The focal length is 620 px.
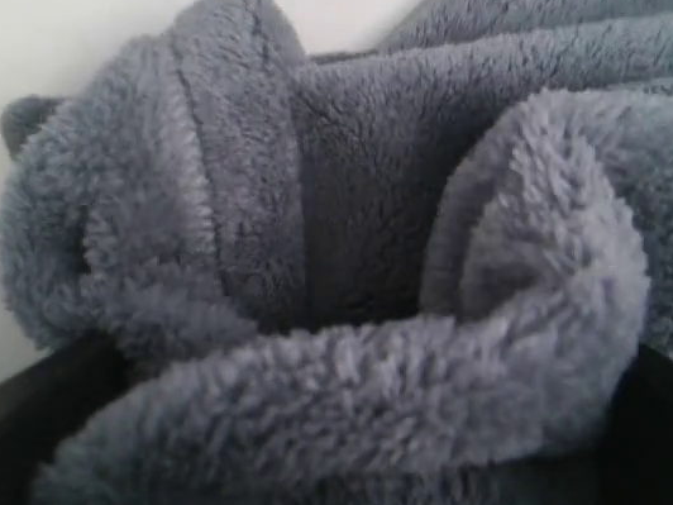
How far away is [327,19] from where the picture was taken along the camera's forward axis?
0.176m

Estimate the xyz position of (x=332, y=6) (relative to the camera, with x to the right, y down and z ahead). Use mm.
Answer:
(-1, -70, 176)

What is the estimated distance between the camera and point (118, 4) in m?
0.180

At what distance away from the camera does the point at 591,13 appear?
17.1 centimetres

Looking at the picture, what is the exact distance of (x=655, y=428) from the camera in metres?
0.093

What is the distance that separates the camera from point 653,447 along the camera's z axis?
9.3 centimetres

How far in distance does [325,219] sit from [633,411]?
86 millimetres

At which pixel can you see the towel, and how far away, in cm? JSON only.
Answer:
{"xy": [332, 205], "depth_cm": 15.8}

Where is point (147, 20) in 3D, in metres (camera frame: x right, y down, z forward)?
(-0.054, -0.067, 0.180)

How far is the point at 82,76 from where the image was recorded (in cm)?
18.2

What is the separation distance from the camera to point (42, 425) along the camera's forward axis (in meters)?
0.089

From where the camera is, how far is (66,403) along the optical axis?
0.311ft
